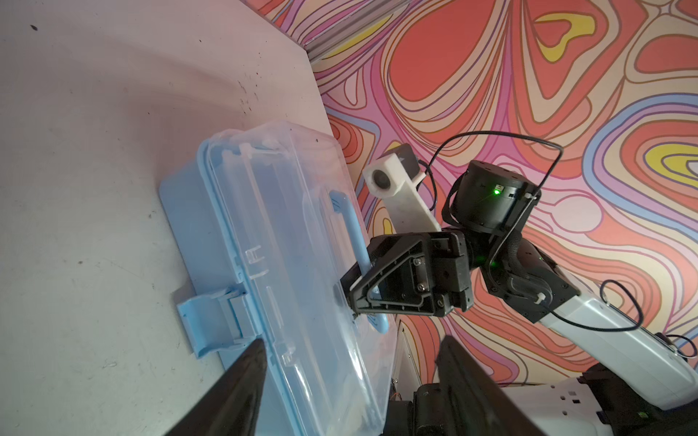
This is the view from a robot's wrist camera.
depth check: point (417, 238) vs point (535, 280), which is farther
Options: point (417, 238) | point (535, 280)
point (535, 280)

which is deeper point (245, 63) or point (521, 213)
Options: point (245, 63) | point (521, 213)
point (245, 63)

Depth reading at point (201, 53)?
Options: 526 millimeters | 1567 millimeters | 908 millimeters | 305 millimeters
305 millimeters

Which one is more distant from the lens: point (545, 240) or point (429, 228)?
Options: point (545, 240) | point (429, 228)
point (545, 240)

